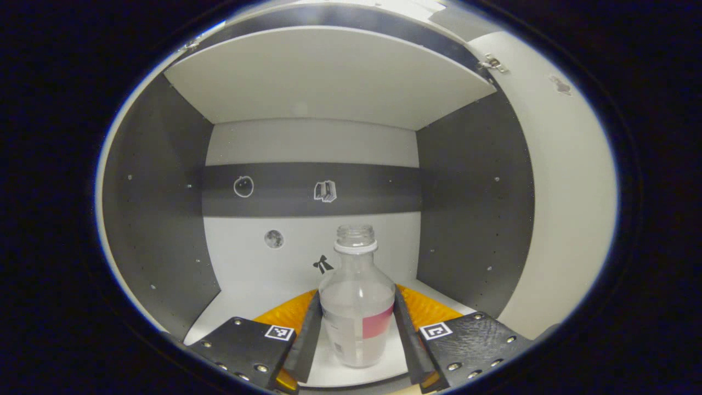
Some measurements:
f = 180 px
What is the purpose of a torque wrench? A torque wrench is used to tighten fasteners to a specified torque.
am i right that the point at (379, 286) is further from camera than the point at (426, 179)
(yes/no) No
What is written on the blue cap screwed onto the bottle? The bottle has no cap.
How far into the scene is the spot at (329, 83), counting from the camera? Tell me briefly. Approximately 0.219 metres.
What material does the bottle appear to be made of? Clear plastic.
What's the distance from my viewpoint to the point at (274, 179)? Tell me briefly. I'd say 0.322 metres.
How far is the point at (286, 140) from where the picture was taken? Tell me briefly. 0.327 metres.
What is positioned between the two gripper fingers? A bottle.
